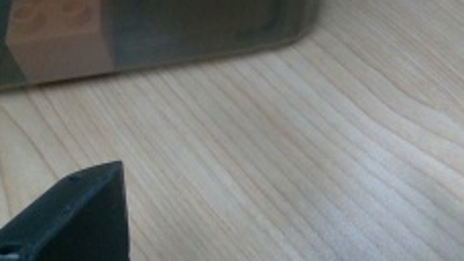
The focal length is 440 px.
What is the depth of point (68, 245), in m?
0.069
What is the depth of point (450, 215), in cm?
13.6
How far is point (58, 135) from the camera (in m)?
0.150
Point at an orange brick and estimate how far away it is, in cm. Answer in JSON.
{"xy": [58, 37], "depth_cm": 14.9}
